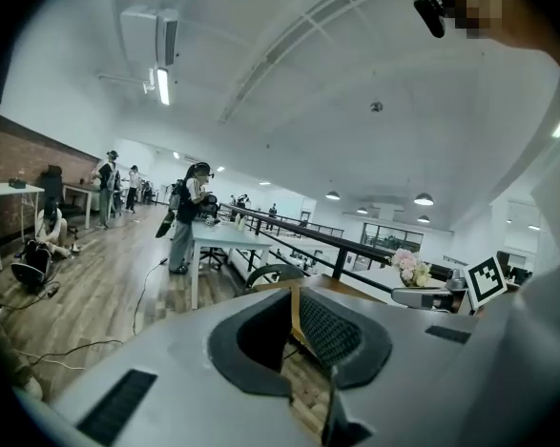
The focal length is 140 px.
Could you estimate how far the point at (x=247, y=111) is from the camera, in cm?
312 centimetres
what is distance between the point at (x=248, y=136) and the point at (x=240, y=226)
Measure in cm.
341 centimetres
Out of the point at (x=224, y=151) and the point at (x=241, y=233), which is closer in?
The point at (x=241, y=233)
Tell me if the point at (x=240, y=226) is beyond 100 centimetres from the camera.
Yes
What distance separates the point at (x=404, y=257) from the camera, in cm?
47 centimetres
